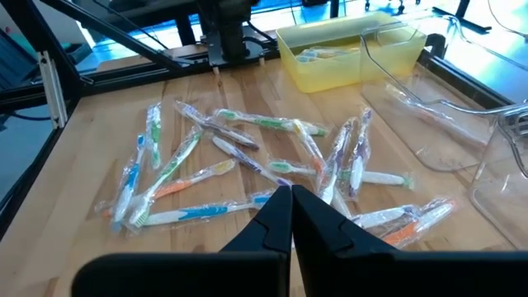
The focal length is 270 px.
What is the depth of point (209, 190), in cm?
35.6
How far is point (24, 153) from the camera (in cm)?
46.4
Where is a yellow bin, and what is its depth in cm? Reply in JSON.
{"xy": [322, 74], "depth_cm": 48.2}
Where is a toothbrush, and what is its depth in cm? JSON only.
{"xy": [224, 166], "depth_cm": 37.8}
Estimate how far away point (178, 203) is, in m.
0.346
